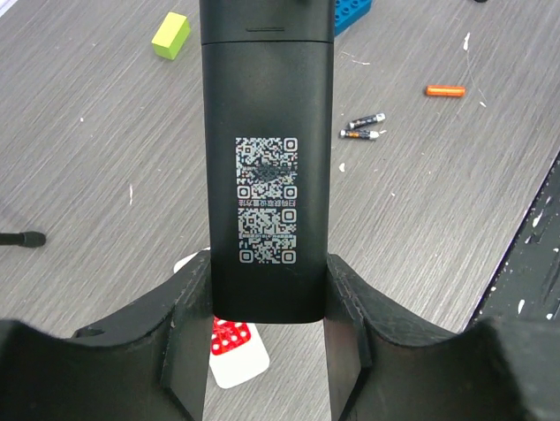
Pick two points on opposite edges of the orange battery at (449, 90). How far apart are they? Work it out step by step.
Physical span ≈ 4.4 cm
Endpoints: (426, 90), (464, 91)
Span in the image = √((464 - 426)² + (91 - 90)²) = 38 px
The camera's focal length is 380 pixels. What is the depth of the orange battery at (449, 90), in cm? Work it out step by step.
Distance from the camera = focal length × physical span / span in the image = 380 × 4.4 / 38 = 44.0 cm
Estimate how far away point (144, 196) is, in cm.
43.3
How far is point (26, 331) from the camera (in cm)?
4.0
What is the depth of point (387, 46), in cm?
47.5
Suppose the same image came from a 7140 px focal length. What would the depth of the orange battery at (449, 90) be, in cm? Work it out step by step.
Distance from the camera = focal length × physical span / span in the image = 7140 × 4.4 / 38 = 826.7 cm
